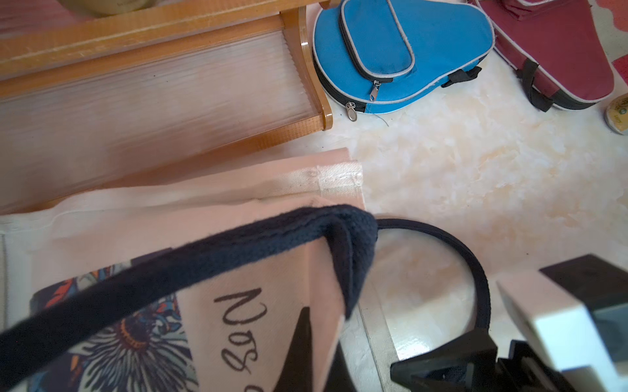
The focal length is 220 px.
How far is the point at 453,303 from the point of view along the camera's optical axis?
27.8cm

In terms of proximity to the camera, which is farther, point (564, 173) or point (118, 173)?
point (564, 173)

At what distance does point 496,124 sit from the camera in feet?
1.12

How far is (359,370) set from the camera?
0.25m

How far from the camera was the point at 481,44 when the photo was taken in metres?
0.33

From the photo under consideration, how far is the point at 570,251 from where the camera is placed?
0.997 ft

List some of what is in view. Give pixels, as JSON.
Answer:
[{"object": "navy strap", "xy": [204, 258]}]

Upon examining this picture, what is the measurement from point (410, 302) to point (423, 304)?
0.054 ft

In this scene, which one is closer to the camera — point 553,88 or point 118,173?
point 118,173

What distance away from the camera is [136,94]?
0.31m

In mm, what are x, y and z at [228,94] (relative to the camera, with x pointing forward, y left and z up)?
(318, 118, 132)

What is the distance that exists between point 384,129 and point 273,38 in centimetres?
21.9

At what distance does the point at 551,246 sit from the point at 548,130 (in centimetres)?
17.2

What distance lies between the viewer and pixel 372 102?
303 millimetres

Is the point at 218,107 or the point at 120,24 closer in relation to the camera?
the point at 120,24

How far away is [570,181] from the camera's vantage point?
32.8 centimetres

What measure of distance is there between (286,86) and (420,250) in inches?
11.35

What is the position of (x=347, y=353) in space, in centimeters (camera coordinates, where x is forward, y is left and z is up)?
(25.8, -4.4, -17.8)
